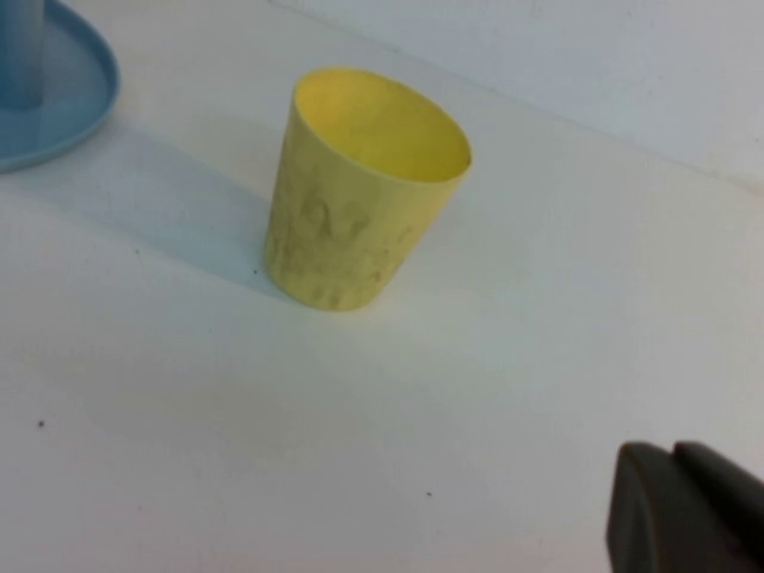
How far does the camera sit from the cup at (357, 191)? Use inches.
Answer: approx. 10.7 inches
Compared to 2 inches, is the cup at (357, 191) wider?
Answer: yes
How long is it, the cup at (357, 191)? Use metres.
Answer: approx. 0.104 metres
